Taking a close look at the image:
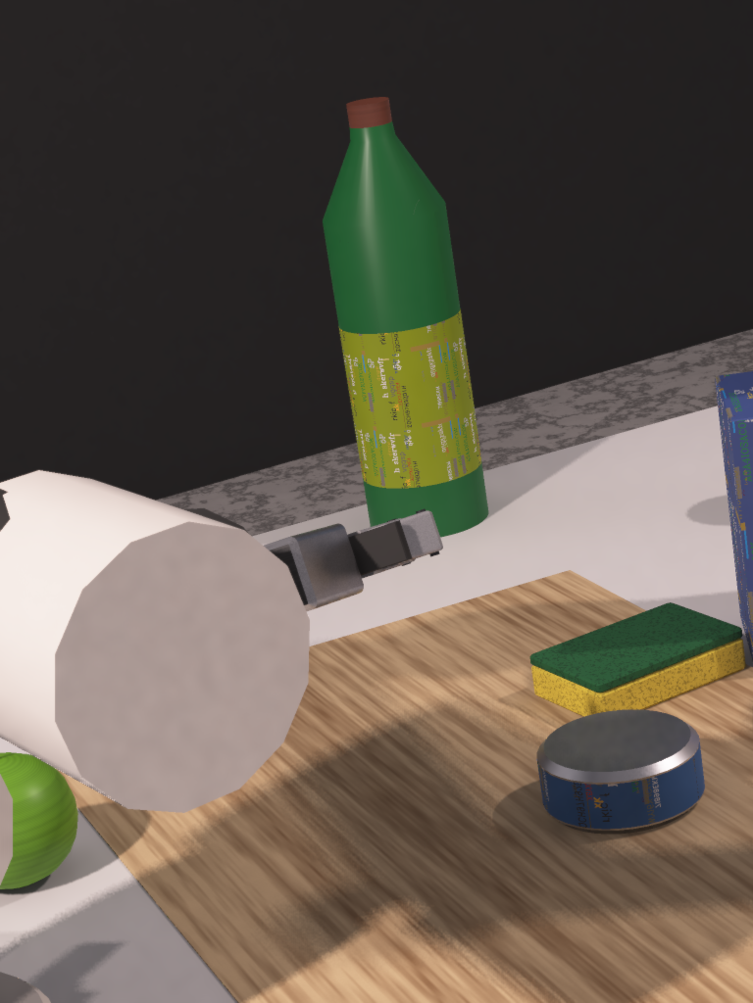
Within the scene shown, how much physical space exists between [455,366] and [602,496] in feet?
0.51

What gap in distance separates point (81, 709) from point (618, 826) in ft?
1.42

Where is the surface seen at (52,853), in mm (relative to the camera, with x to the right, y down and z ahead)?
(-169, 184, 1218)

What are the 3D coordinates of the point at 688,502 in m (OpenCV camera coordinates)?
(0.224, 0.001, 1.676)

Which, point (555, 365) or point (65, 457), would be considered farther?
point (555, 365)

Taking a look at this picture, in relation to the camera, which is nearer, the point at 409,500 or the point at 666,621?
the point at 666,621

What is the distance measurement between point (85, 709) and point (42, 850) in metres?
0.40

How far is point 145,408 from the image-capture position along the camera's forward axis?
413.3cm

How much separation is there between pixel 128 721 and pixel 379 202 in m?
0.83

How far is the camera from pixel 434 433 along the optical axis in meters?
1.66

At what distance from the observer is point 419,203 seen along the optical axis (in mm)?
1624

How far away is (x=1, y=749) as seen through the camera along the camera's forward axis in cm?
142.5

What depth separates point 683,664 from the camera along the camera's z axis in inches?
52.90

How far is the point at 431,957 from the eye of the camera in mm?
1100

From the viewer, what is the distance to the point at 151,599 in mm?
840

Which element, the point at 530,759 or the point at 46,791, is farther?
the point at 530,759

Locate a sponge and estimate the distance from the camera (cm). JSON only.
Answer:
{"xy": [638, 661], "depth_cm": 133.7}

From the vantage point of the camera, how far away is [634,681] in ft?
4.36

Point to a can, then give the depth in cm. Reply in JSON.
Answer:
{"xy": [621, 771], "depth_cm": 118.2}
